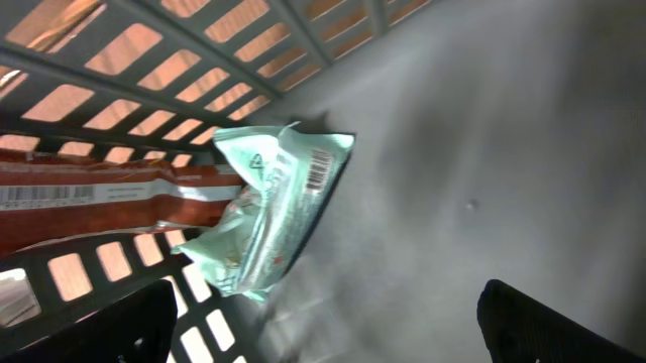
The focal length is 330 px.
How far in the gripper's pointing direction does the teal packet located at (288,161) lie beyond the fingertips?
About 0.097 m, forward only.
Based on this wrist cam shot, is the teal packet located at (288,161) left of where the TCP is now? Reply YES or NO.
YES
